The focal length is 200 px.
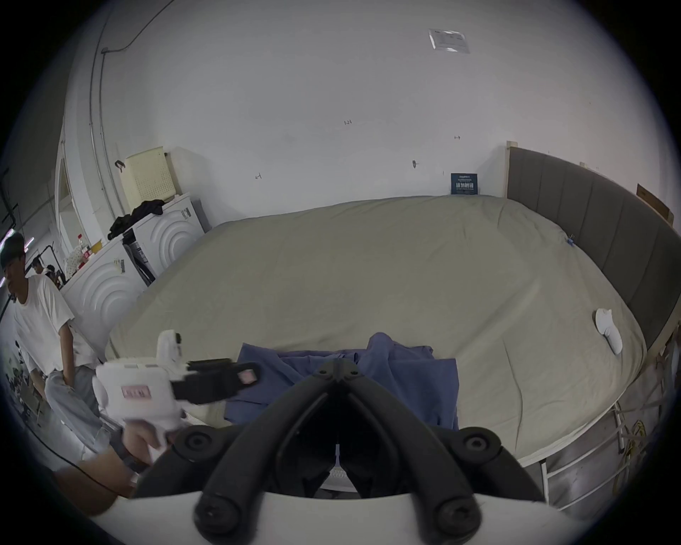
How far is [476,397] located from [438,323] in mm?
166

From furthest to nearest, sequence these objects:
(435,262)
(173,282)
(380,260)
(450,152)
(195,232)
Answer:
(195,232) > (450,152) > (173,282) > (380,260) > (435,262)

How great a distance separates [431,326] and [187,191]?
1911 millimetres

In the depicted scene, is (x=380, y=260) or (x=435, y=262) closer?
(x=435, y=262)

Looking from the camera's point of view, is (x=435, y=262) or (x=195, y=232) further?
(x=195, y=232)

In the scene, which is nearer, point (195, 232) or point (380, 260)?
point (380, 260)

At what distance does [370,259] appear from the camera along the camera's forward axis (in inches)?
23.17

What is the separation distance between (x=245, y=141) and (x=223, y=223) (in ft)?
2.071

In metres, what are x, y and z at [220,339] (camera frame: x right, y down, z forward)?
(-0.297, 0.163, 0.422)

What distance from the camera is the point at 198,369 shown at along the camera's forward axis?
183mm

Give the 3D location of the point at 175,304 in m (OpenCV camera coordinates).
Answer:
(-0.618, 0.118, 0.585)

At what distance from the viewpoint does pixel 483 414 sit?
0.680ft

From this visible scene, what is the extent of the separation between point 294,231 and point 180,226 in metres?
0.971

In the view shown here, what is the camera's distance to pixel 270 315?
0.466 meters

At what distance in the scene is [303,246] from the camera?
74.1 centimetres

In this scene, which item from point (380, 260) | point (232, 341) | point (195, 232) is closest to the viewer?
point (232, 341)

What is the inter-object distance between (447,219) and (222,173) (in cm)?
145.0

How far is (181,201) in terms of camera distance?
3.653 ft

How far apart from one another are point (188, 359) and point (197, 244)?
995 mm

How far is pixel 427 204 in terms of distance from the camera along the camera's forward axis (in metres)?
0.888

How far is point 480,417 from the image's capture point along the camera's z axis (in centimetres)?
20.5

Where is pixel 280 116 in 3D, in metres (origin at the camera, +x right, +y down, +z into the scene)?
(-0.356, -0.920, 0.919)

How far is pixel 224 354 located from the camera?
1.257ft
